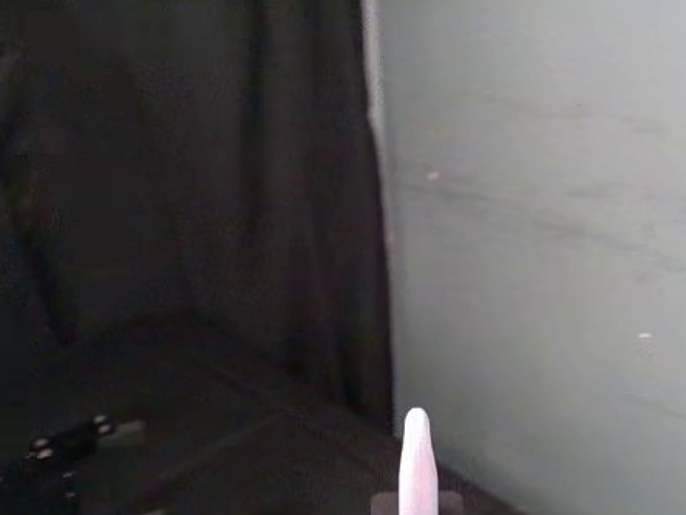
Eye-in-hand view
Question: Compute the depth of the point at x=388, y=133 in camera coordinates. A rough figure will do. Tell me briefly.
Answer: The distance between the lens and the point at x=388, y=133 is 93 centimeters.

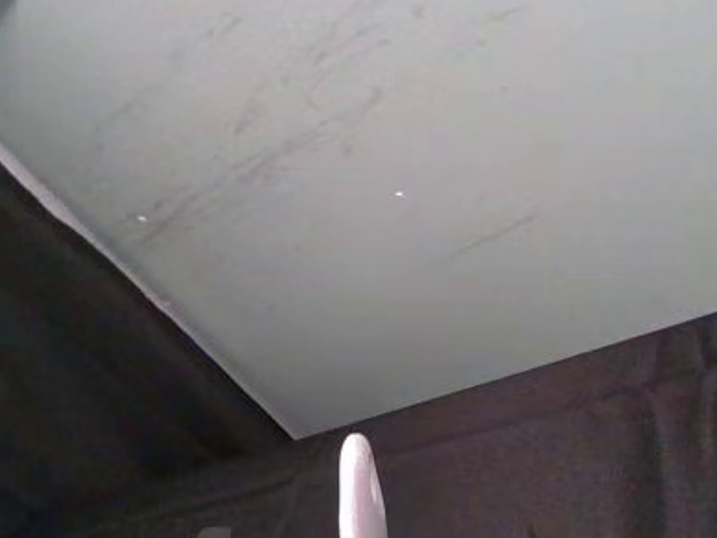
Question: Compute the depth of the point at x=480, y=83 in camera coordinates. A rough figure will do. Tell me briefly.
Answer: The distance between the lens and the point at x=480, y=83 is 69 centimeters.

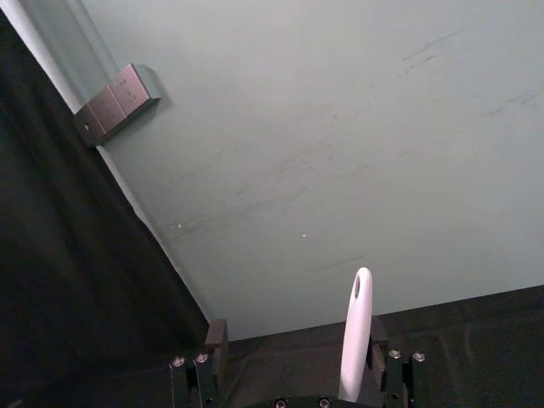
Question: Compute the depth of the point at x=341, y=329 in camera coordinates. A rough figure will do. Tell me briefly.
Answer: The distance between the lens and the point at x=341, y=329 is 44 centimeters.

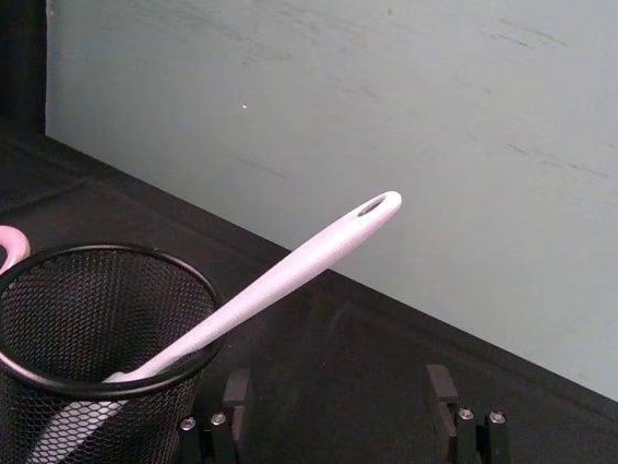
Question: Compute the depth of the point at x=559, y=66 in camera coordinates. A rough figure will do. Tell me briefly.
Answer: The distance between the lens and the point at x=559, y=66 is 58 centimeters.

